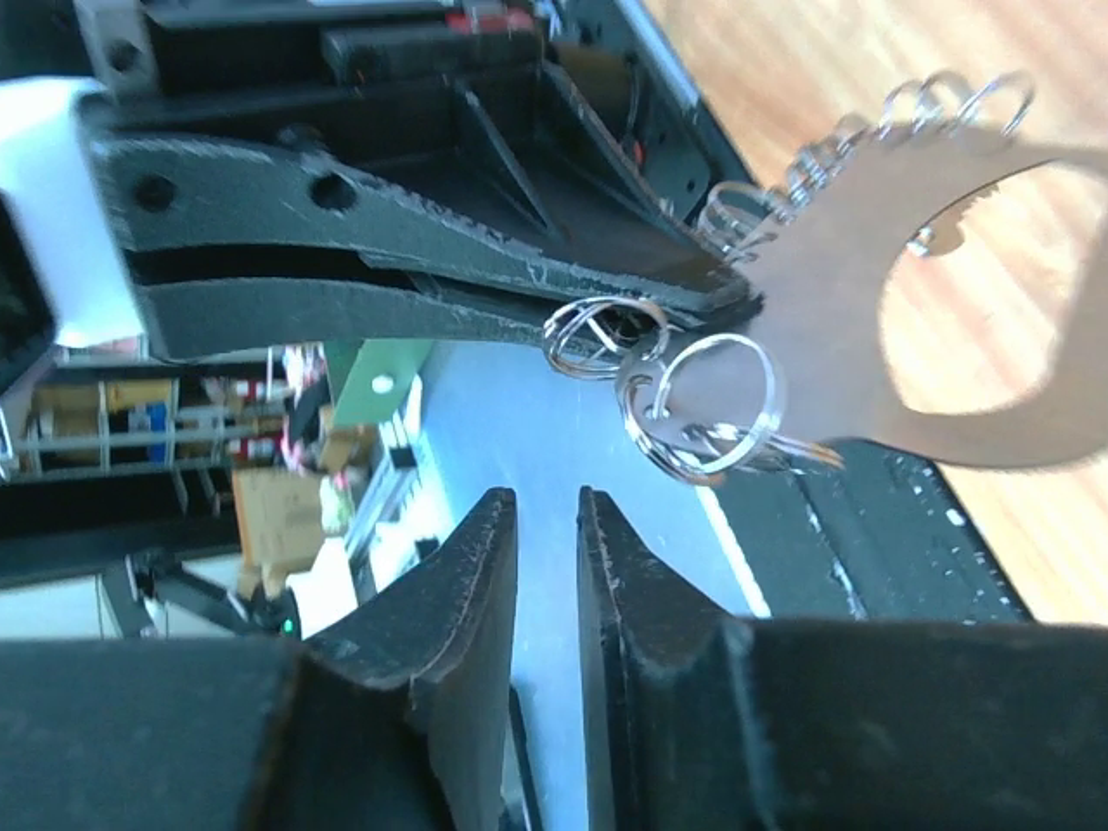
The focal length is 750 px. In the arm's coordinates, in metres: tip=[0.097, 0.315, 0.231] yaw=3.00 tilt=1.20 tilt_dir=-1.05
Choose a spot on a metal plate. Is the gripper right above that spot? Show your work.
Metal plate: at (818, 269)
Going straight down, the gripper lands at: (1060, 440)
Gap right in the image ≈ 0.028 m (measured in the arm's xy plane; from this camera angle, the point appears left of the landing spot)
Gap up in the image ≈ 0.046 m
Image right, in the arm's axes = (cos(yaw), sin(yaw)) = (cos(3.00), sin(3.00)) = (-0.990, 0.141)
Image up, in the arm's axes = (-sin(yaw), cos(yaw)) = (-0.141, -0.990)
Move = gap right · image right + gap up · image up = 0.028 · (-0.990, 0.141) + 0.046 · (-0.141, -0.990) = (-0.034, -0.042) m
Goal = tip + move = (0.097, 0.315) + (-0.034, -0.042) = (0.063, 0.273) m
Distance to move = √((-0.034)² + (-0.042)²) = 0.054 m
Lined up (within 0.02 m)? 0.054 ≥ 0.02, so no
